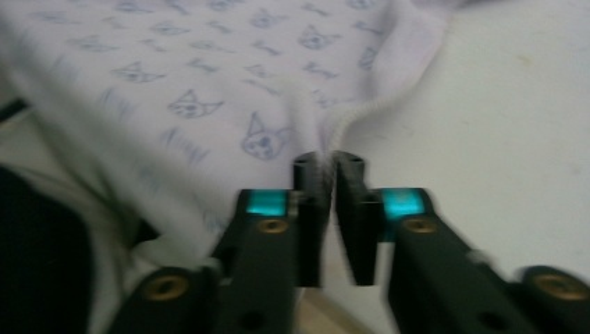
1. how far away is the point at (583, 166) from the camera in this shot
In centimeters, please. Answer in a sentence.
The distance from the camera to the point at (583, 166) is 15 centimeters.
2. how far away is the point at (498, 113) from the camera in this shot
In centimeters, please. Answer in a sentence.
The distance from the camera to the point at (498, 113) is 17 centimeters.
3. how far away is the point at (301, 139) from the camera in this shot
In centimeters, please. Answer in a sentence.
The distance from the camera to the point at (301, 139) is 15 centimeters.
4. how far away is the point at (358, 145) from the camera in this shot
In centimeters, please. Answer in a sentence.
The distance from the camera to the point at (358, 145) is 17 centimeters.
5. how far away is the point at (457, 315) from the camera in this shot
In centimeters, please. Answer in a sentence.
The distance from the camera to the point at (457, 315) is 5 centimeters.
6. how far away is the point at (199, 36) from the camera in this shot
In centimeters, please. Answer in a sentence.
The distance from the camera to the point at (199, 36) is 23 centimeters.
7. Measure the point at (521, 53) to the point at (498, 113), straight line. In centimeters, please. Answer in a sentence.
From the point at (521, 53) to the point at (498, 113) it is 6 centimeters.
